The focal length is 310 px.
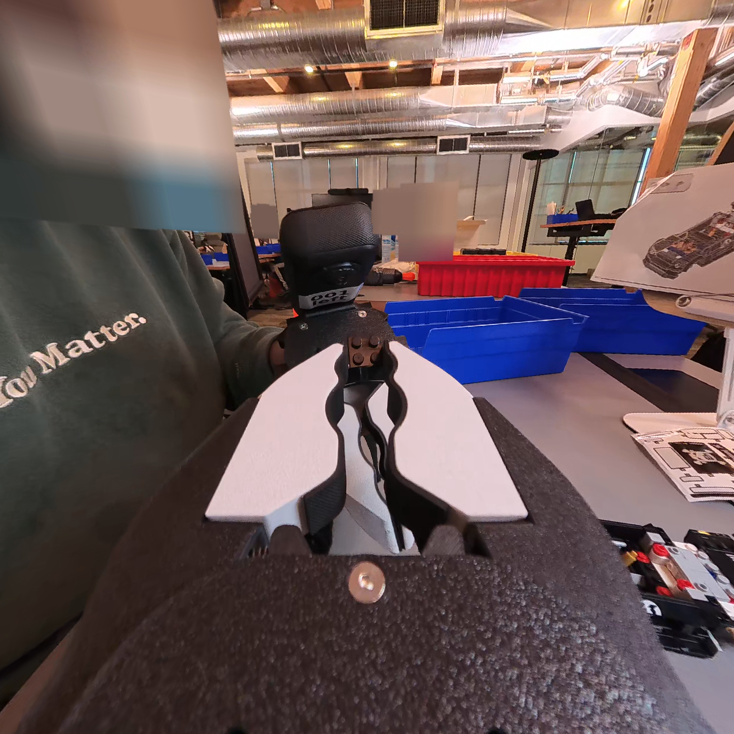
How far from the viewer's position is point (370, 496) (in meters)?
0.16

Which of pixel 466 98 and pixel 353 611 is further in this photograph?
pixel 466 98

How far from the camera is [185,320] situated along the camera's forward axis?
0.32m

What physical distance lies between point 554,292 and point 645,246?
1.453 feet

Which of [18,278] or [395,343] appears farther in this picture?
[18,278]

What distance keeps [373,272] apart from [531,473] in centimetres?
107.5

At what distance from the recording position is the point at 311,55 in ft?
9.86

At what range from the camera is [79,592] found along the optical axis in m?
0.19

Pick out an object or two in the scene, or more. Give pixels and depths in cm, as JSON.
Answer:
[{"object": "green sweatshirt", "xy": [99, 397], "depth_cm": 21.5}, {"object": "sticker sheet", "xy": [695, 460], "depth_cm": 31.1}, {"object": "stand", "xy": [728, 375], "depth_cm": 34.3}, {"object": "red bin", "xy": [492, 274], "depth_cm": 85.7}]

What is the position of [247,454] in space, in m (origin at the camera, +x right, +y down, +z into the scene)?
(-0.030, 0.022, 0.077)

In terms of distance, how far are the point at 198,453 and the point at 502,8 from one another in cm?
414.8

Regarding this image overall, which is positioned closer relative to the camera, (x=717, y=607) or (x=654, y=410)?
(x=717, y=607)

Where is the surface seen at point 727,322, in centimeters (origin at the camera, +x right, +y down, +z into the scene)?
(35.8, -4.4, 30.6)

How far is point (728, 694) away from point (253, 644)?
0.888ft

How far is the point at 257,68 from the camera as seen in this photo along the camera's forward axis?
3167mm

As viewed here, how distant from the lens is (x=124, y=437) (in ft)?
0.75

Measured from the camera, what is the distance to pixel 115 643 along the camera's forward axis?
1.82 inches

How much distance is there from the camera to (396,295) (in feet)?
3.05
